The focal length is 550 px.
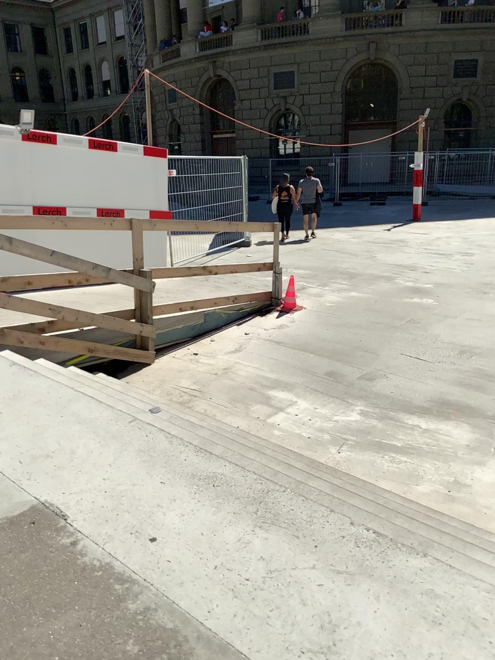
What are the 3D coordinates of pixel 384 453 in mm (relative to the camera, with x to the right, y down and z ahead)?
(1016, 942, 4113)

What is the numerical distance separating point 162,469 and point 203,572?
657mm

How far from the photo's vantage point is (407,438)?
430cm

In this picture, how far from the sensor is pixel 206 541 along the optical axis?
6.53ft

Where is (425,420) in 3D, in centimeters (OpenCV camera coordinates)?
(147, 76, 455)

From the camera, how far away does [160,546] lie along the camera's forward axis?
1.98 metres

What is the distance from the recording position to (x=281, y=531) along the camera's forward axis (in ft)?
6.63

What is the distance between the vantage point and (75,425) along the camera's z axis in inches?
113

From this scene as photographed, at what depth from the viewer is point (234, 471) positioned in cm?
240

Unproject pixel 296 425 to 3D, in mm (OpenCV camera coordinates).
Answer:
(413, 839, 4730)

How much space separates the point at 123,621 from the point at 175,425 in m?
1.32

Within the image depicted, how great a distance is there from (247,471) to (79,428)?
975 mm

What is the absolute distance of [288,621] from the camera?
165cm

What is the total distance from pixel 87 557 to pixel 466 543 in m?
1.45

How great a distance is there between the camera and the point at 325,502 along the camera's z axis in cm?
257

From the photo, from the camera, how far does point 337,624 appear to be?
1.63m

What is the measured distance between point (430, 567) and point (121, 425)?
166cm
